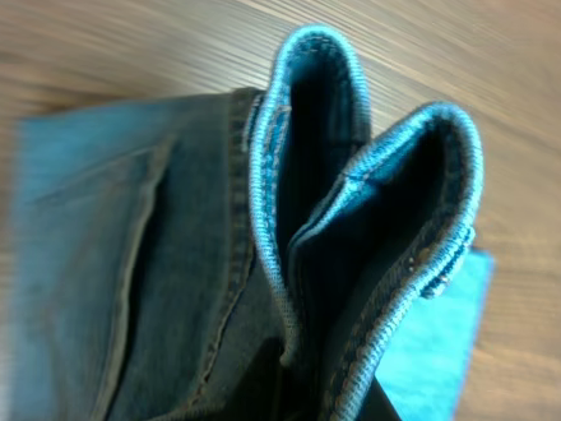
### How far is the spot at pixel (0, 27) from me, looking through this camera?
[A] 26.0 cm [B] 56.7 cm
A

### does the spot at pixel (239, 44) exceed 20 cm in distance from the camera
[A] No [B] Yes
B

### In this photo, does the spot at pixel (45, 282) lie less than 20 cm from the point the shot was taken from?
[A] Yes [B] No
B

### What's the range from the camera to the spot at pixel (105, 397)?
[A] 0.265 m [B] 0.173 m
A

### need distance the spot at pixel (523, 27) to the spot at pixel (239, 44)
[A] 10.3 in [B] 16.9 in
A

